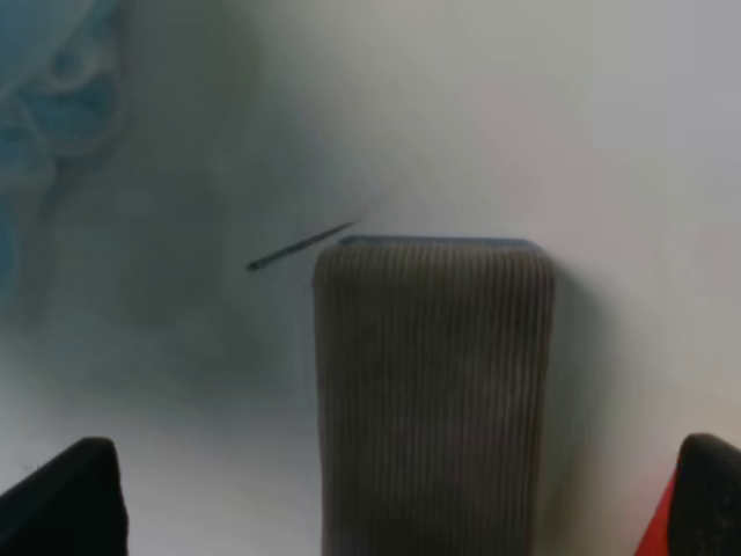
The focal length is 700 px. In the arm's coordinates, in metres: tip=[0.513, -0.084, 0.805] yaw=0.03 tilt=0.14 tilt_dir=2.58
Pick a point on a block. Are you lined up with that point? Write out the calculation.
Block: pixel (434, 395)
Where the gripper would land: (401, 340)
Error right in the picture: about 0.008 m
Error up in the picture: about -0.013 m
Picture right, in the arm's axes = (cos(yaw), sin(yaw)) = (cos(0.03), sin(0.03)) = (1.000, 0.030)
Picture up, in the arm's axes = (-sin(yaw), cos(yaw)) = (-0.030, 1.000)
Move = error right * picture right + error up * picture up = 0.008 * (1.000, 0.030) + (-0.013) * (-0.030, 1.000) = (0.008, -0.013) m
Goal = tip + move = (0.513, -0.084) + (0.008, -0.013) = (0.521, -0.097) m
Length of the move = sqrt(0.008^2 + (-0.013)^2) = 0.015 m
Lined up (within 0.02 m)? 0.015 < 0.02, so yes
